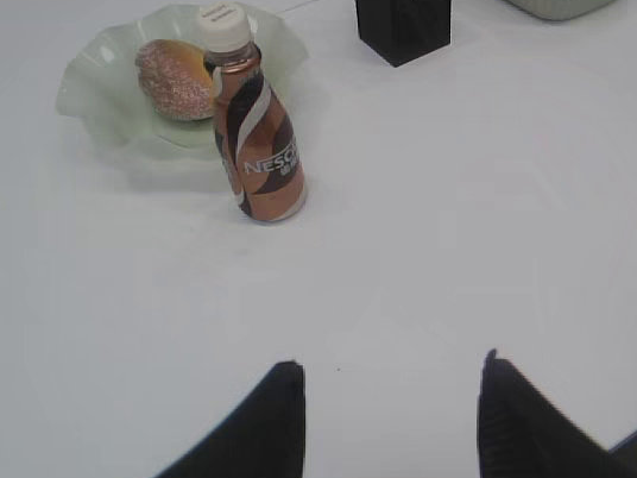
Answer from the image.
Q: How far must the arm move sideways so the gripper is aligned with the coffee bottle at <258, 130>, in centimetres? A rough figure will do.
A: Left: 9 centimetres.
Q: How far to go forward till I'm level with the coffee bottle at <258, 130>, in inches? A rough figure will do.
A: 12 inches.
